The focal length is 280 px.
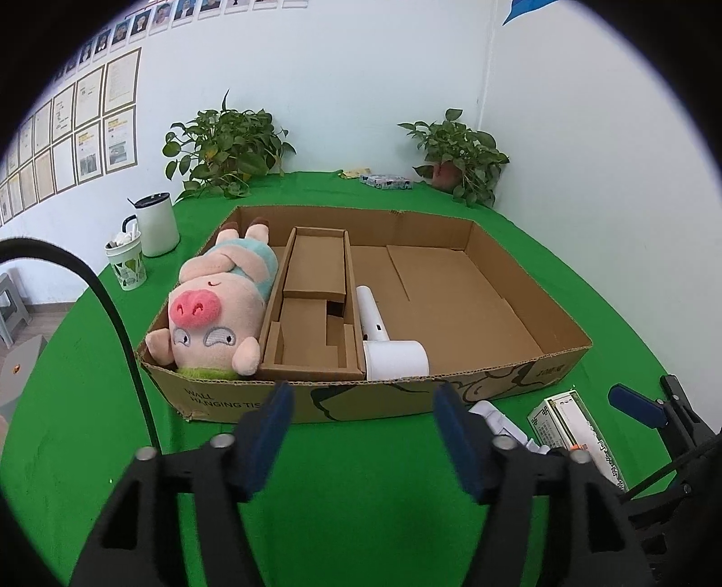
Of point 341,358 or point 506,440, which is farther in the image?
point 341,358

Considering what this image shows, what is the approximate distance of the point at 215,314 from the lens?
0.17m

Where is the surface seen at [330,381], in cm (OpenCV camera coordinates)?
(-2.2, 4.8, 18.3)

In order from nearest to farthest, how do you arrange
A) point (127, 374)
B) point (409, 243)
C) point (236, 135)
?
point (127, 374) → point (409, 243) → point (236, 135)

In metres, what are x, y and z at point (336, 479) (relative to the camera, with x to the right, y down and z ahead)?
(-0.020, 0.127, 0.181)

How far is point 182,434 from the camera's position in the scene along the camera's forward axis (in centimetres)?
18.1

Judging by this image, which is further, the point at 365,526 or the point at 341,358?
the point at 341,358

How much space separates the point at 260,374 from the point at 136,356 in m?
0.10

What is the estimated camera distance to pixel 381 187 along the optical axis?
89.1 centimetres

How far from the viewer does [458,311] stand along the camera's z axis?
0.36 m

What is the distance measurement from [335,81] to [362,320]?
41.17 inches

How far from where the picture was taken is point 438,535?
148 mm

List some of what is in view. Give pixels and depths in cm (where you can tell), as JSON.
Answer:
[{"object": "patterned cup", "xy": [126, 264]}, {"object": "cardboard insert", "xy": [310, 311], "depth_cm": 27.5}, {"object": "white kettle", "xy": [157, 224], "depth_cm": 37.2}, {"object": "white hair dryer", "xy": [388, 347], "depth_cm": 22.4}, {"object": "plush pig", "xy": [217, 307], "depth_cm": 17.4}]

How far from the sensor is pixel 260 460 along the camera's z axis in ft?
0.23

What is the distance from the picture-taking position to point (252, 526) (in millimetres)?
138

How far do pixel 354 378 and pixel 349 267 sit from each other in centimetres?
15.2

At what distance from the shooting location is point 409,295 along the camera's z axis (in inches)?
14.89

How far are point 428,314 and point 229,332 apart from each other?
247 mm
